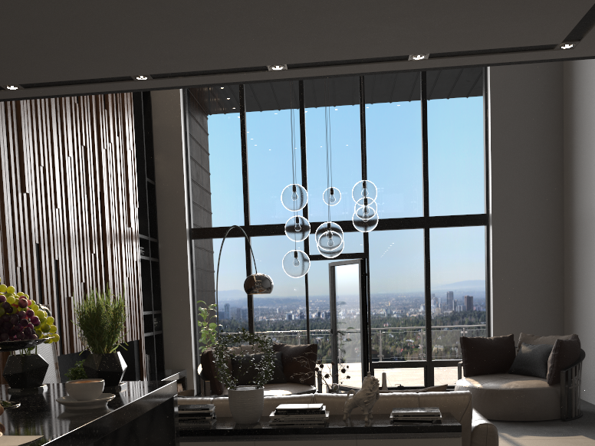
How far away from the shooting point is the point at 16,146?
5.35 metres

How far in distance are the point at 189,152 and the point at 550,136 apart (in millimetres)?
5032

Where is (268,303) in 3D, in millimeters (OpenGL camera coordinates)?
(-422, -1170, -9867)

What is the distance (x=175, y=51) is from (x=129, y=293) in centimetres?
483

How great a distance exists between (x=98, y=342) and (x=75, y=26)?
1636mm

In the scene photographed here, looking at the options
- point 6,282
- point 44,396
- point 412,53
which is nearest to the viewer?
point 44,396

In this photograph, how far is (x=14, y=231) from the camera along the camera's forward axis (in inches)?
204

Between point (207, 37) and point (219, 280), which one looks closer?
point (207, 37)

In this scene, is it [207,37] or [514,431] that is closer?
[207,37]

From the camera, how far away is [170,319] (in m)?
9.67

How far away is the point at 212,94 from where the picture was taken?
10257mm

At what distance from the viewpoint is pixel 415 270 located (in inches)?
385

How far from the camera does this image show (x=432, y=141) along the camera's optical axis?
9952mm

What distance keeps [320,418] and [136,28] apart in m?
2.19

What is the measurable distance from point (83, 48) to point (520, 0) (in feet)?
6.50

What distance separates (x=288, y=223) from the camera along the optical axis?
6.34 meters

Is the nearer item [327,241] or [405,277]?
[327,241]

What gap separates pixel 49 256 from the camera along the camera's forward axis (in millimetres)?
5749

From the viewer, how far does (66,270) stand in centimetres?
607

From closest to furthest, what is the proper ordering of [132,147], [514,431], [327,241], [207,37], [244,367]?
[207,37], [327,241], [514,431], [244,367], [132,147]

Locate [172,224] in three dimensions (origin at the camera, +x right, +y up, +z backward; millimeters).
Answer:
(-1811, -30, -9818)

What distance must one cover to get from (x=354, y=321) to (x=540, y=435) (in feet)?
12.9

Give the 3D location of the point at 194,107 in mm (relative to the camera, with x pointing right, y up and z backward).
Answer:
(-1511, 1650, -10259)
